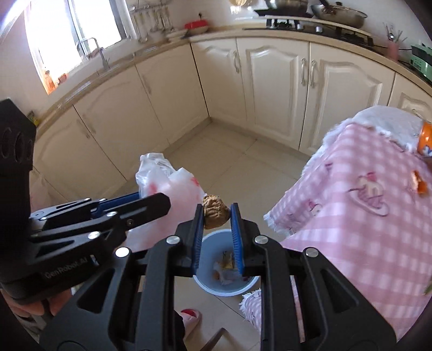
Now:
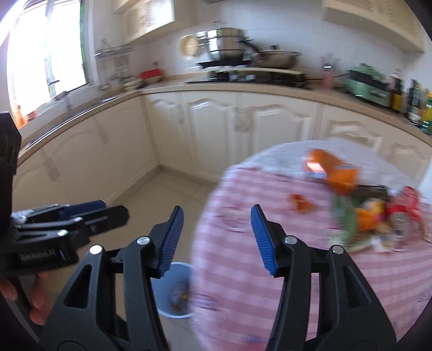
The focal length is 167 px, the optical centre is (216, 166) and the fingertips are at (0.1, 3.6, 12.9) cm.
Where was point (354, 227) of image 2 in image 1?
out of view
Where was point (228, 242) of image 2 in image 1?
[372, 231]
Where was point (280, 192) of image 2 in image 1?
[401, 165]
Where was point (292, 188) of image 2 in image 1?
[407, 161]
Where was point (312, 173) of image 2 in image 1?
[424, 148]
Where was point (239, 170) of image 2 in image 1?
[353, 126]
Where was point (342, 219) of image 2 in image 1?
out of view
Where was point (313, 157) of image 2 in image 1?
[423, 129]
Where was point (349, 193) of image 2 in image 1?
out of view
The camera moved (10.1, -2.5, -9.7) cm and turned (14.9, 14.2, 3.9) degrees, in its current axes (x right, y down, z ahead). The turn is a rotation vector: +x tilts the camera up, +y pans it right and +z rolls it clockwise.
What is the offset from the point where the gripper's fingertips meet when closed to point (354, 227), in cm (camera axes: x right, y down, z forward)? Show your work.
In image 1: out of view, so can't triangulate
Depth: about 15.5 cm
Right of the camera: about 18.4 cm
Down from the camera: about 8.1 cm
From the fingertips = (right, down, depth) - fingertips = (18.4, 8.1, 15.5) - (0.1, 3.6, 12.9) = (18.3, 4.5, 2.6) cm
Is that point where the fingertips would close? no
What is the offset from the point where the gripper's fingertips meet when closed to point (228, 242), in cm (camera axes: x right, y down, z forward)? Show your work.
In image 1: (372, 231)
Lens distortion: too large to triangulate
Depth: about 19.8 cm
Right of the camera: about 1.5 cm
Down from the camera: about 9.7 cm
From the fingertips = (right, down, depth) - fingertips = (1.5, 9.7, 19.8) - (0.1, 3.6, 12.9) = (1.4, 6.1, 6.9) cm
Is that point where the fingertips would close? no
